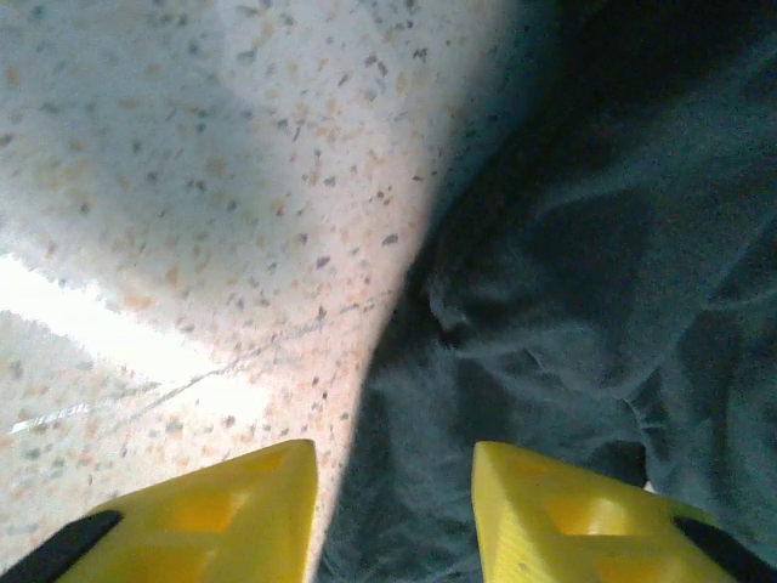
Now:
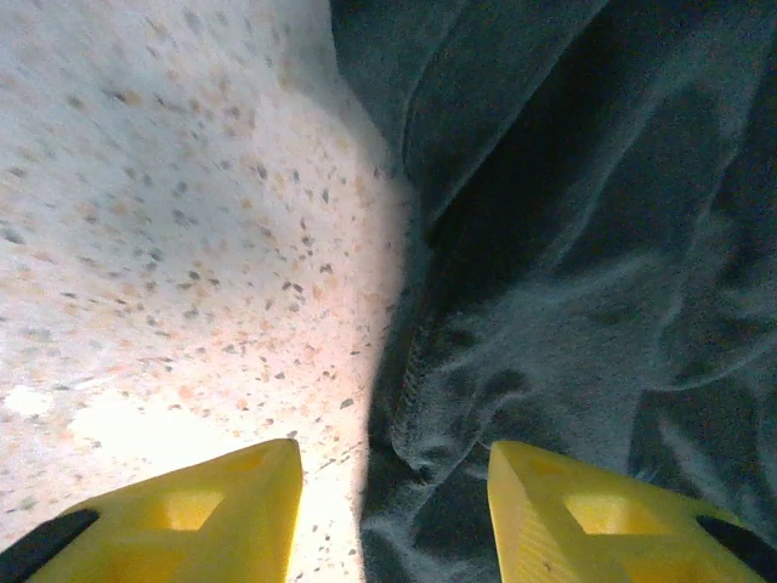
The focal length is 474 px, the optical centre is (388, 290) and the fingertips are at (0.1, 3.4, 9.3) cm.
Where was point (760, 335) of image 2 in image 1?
out of view
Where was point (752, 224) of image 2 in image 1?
out of view
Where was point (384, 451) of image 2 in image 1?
[417, 304]
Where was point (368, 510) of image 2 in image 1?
[378, 367]
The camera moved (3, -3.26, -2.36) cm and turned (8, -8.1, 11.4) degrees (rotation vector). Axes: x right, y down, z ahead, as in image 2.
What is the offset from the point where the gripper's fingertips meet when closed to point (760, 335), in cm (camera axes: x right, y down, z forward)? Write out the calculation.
Match in image 1: out of view, so can't triangulate
Depth ≈ 16.7 cm
Right of the camera ≈ 13.3 cm
Down from the camera ≈ 1.6 cm
Offset = (right, down, depth) - fingertips = (13.3, 1.6, 16.7) - (0.1, 3.4, 9.3) = (13.2, -1.8, 7.4) cm
Would the fingertips close on that exact spot? no
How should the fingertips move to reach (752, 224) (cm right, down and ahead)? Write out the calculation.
Match in image 1: out of view, so can't triangulate
Depth ≈ 14.9 cm
Right of the camera ≈ 11.6 cm
Down from the camera ≈ -2.1 cm
Offset = (right, down, depth) - fingertips = (11.6, -2.1, 14.9) - (0.1, 3.4, 9.3) = (11.5, -5.5, 5.6) cm
Would the fingertips close on that exact spot? no
